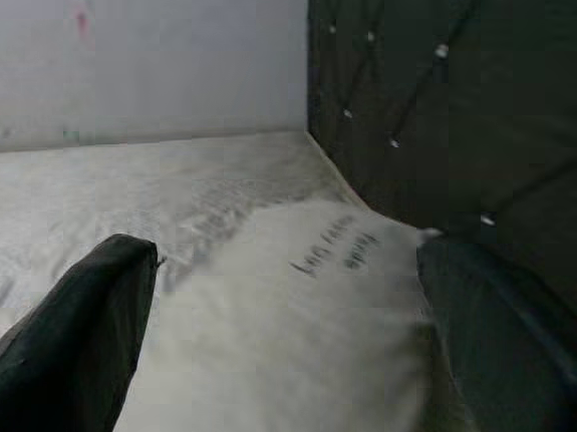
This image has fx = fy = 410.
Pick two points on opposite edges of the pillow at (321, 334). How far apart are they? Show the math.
Actual size ≈ 28.9 cm
Edges: (152, 334), (429, 334)
Apparent size = 429 - 152 = 277 px
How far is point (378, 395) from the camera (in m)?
0.345
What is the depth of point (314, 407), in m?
0.318
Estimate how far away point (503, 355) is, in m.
0.071
